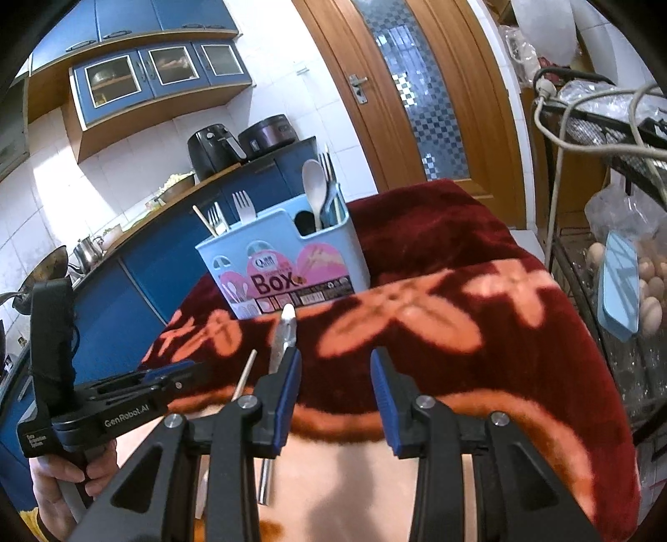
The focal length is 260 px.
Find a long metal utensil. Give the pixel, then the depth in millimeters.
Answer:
[286,329], 251 millimeters

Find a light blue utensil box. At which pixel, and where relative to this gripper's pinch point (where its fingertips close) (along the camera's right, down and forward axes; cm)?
[288,267], offset (-5.0, -6.0, 13.9)

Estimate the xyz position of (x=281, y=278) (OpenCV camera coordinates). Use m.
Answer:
(-0.058, -0.012, 0.276)

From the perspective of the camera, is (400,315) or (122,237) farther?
(122,237)

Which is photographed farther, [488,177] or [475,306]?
[488,177]

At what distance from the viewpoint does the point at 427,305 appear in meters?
0.213

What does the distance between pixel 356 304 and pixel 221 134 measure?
48.14 inches

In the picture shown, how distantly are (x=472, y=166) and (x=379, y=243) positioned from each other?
3.825 feet

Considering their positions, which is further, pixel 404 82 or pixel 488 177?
pixel 488 177

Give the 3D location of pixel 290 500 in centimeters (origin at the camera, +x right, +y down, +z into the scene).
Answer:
(-2.7, 13.2, 11.8)

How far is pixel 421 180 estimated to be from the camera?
1281 millimetres

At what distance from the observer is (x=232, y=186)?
895 mm

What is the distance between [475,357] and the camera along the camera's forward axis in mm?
154

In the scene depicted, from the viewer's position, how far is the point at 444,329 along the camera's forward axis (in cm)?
18.5

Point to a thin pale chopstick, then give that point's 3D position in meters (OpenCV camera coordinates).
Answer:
[241,384], at (-0.085, 0.087, 0.213)

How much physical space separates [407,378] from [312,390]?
4.47 inches

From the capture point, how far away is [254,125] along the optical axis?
44.60 inches

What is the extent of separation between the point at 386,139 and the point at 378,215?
3.479 ft

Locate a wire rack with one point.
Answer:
[584, 125]

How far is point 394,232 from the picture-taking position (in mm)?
345

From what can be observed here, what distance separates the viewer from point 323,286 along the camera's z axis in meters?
0.276
